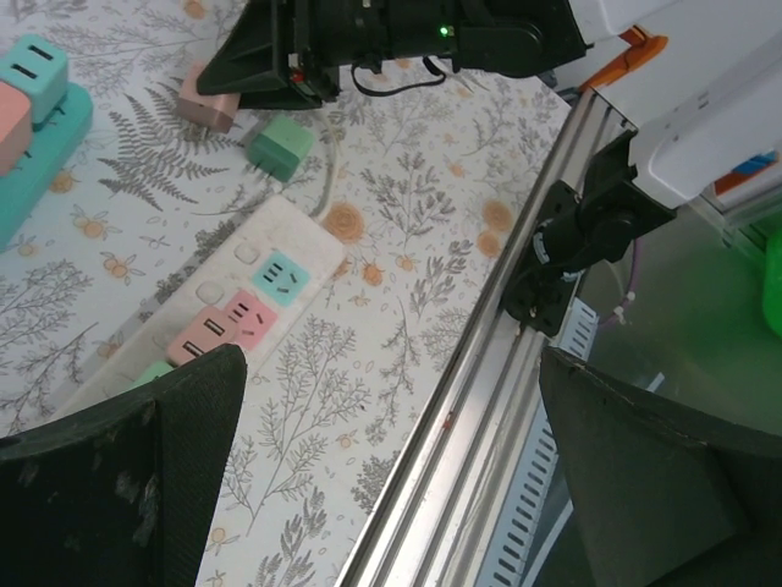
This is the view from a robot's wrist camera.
**How wide does the teal plug at (281, 147) measure?
A) 4.1 centimeters
B) 7.2 centimeters**
A

